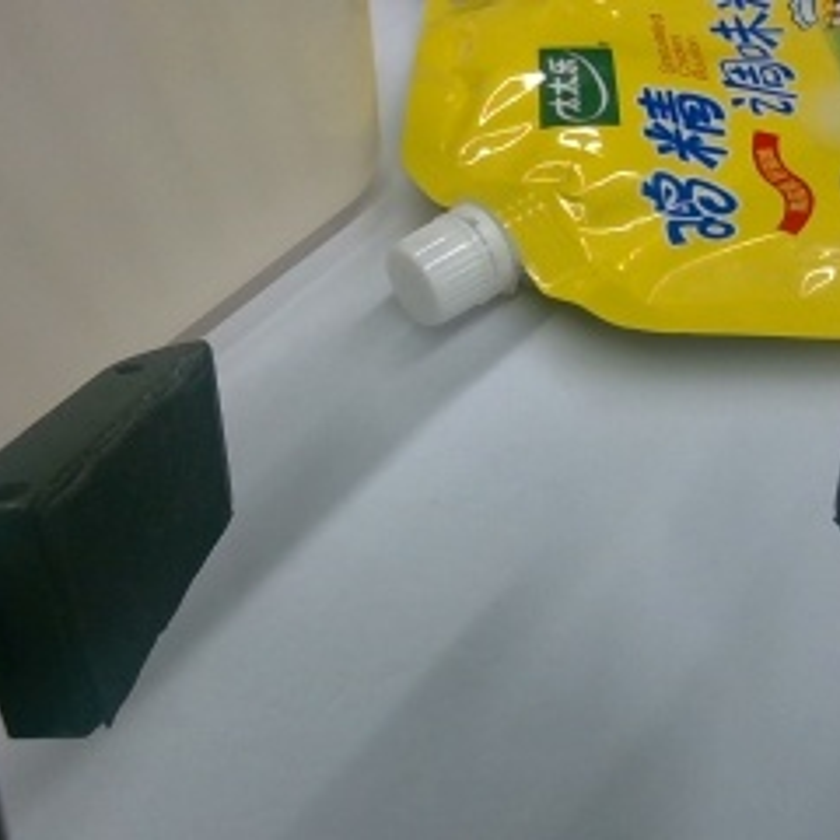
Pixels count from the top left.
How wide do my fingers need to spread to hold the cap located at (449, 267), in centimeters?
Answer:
2.0 cm
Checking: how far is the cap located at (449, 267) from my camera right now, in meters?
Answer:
0.156 m
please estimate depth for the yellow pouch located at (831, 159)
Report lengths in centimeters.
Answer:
17.5 cm
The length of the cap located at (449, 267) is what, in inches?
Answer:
1.1 in
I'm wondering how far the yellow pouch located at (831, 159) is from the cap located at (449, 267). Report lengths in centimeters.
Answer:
9.4 cm
